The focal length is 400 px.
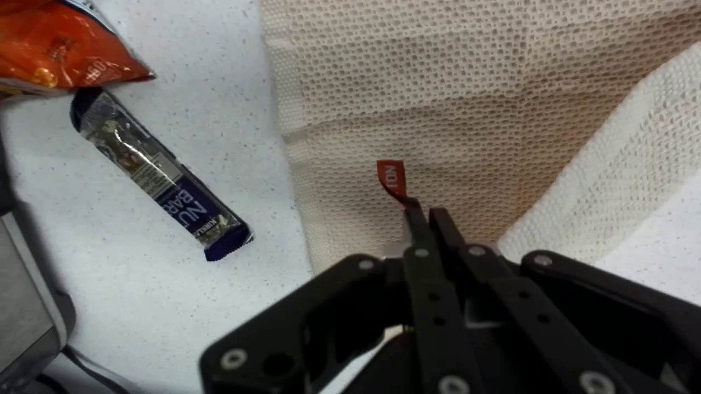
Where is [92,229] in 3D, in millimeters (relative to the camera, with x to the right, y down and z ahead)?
(-237, 33, 363)

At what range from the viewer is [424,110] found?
0.257 metres

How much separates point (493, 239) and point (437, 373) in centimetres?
24.5

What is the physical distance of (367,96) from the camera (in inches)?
10.19

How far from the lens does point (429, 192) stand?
28.8 centimetres

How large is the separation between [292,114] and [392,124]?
0.221ft

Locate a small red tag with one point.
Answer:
[392, 174]

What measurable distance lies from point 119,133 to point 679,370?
326 mm

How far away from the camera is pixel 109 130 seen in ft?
0.944

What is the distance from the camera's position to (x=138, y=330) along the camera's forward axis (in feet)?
1.416

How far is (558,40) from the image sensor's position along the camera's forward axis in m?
0.226

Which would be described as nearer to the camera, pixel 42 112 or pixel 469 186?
pixel 469 186

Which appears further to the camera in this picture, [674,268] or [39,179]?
[39,179]

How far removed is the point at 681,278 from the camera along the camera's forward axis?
0.297 m

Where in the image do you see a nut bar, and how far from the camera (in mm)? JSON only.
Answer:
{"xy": [165, 174], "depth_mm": 300}

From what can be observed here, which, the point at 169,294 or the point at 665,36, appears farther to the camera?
the point at 169,294

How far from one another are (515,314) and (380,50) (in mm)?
193

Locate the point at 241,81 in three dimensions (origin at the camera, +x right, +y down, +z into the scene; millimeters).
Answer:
(-76, -75, 270)

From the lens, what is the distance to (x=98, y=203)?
0.347 meters
